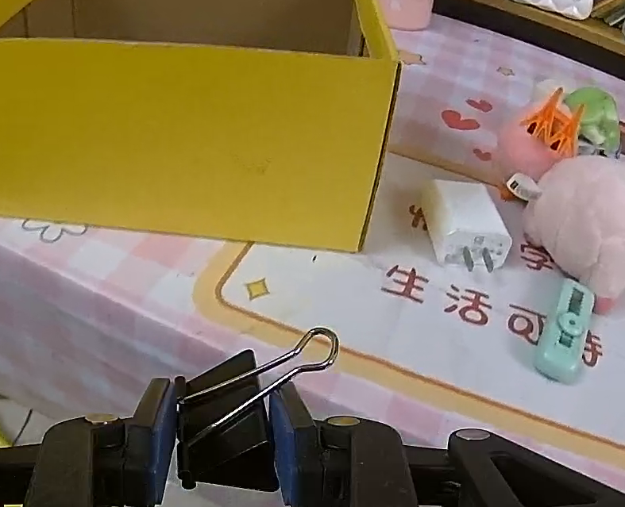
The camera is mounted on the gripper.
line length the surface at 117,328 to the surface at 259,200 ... 0.10 m
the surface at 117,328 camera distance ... 0.30 m
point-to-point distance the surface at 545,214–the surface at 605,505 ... 0.28 m
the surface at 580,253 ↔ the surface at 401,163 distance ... 0.15 m
